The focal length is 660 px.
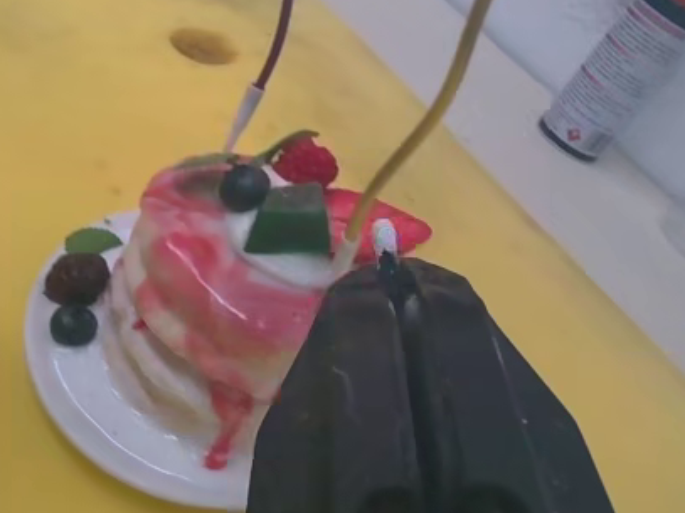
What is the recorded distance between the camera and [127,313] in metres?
0.196

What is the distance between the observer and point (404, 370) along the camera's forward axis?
0.071m

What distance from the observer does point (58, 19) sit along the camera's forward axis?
337 mm

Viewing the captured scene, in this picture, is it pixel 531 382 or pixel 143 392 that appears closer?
pixel 531 382

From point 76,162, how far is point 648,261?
40.4 cm

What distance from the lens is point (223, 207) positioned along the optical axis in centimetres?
18.4

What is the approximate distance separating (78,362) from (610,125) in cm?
47.5

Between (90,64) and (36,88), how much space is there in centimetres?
3.8

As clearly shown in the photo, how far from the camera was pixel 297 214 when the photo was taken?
183 millimetres

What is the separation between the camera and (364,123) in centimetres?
40.6

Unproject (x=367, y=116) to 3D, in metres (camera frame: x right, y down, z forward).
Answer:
(0.016, -0.089, 0.415)

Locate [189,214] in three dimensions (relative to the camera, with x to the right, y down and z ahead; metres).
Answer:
(-0.043, -0.012, 0.184)

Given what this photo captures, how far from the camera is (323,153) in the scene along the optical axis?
197 millimetres

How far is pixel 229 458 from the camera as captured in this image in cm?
20.1

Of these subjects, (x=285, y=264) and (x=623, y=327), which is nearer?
(x=285, y=264)

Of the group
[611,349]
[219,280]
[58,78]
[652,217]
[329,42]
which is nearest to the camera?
[219,280]

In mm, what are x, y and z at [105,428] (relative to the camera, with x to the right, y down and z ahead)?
(-69, 50, 193)

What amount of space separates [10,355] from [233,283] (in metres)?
0.084

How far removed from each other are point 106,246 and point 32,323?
38 millimetres

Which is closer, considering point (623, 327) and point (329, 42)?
point (623, 327)

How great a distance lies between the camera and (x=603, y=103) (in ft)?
1.740

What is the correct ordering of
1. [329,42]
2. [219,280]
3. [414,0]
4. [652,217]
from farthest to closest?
[414,0] > [652,217] > [329,42] > [219,280]

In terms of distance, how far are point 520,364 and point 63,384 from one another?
0.163 metres
